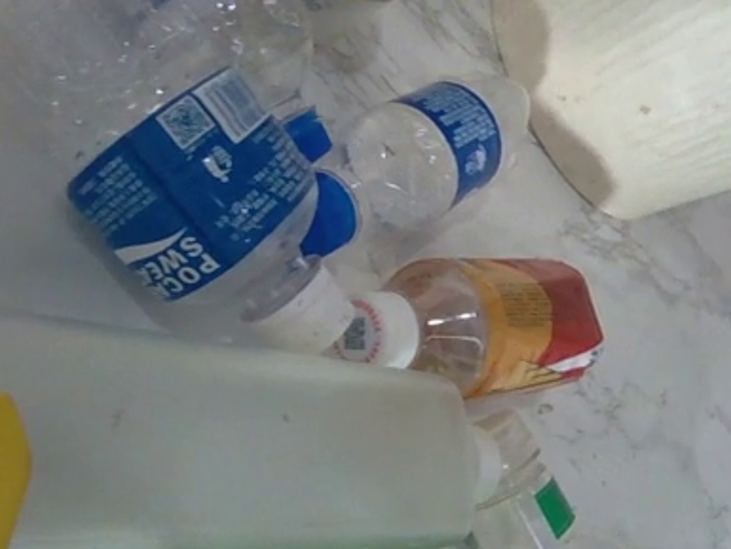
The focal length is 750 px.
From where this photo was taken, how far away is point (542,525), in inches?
around 11.7 in

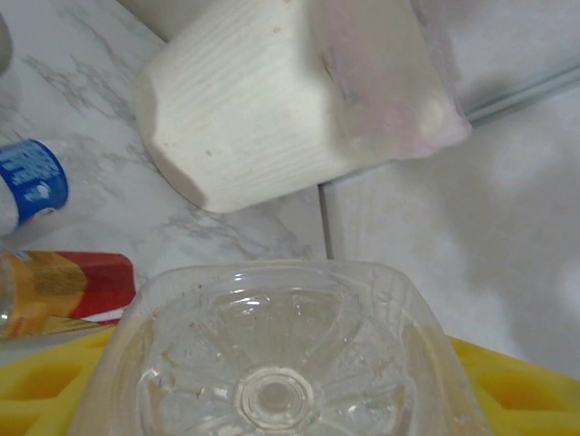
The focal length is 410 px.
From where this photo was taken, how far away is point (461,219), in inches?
around 27.5 in

